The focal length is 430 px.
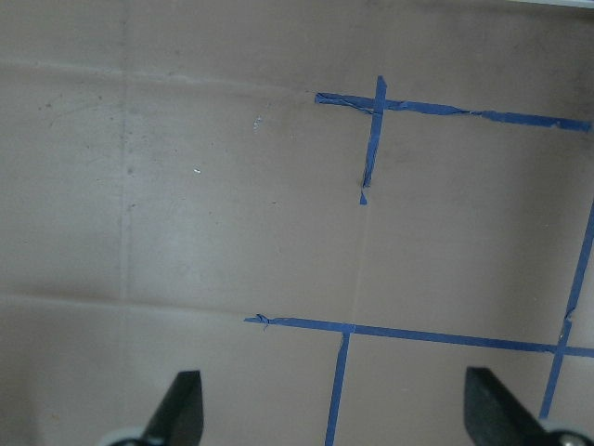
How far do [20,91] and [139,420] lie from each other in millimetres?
381

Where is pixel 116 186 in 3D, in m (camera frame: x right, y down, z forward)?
(-0.189, -0.038, 0.447)

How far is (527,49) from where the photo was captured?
0.415 metres

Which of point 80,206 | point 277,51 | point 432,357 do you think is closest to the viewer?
point 277,51

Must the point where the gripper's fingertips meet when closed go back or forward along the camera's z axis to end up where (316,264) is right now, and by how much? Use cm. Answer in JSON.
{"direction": "forward", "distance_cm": 30.2}

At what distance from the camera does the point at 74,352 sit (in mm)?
487

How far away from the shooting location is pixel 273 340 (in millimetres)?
481

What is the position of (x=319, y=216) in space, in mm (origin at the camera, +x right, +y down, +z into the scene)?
(22, -6, 451)

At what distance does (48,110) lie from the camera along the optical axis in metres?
0.432

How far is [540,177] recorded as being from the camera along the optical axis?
0.440 m

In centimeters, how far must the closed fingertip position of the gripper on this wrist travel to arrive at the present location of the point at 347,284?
30.9

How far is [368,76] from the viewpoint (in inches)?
16.61

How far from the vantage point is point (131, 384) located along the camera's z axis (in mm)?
495

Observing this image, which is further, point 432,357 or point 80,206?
point 432,357

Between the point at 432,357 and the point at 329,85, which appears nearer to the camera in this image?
the point at 329,85

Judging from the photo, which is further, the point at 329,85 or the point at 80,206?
the point at 80,206

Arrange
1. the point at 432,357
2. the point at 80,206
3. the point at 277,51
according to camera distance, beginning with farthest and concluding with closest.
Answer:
1. the point at 432,357
2. the point at 80,206
3. the point at 277,51

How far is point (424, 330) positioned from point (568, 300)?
0.518 ft

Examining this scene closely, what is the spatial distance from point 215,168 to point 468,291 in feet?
0.979

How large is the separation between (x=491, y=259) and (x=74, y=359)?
1.556 ft

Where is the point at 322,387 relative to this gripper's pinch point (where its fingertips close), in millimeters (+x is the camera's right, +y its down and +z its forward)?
(15, 130, 332)

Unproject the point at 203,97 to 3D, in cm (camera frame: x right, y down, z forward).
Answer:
(-9.4, -12.5, 42.8)

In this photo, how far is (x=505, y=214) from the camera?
448 millimetres

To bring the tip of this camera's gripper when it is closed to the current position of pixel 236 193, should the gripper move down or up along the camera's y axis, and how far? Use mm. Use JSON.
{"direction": "up", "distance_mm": 88}

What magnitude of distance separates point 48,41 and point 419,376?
0.521 meters

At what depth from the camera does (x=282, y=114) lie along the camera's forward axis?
43.1 centimetres

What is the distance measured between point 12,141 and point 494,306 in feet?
1.755
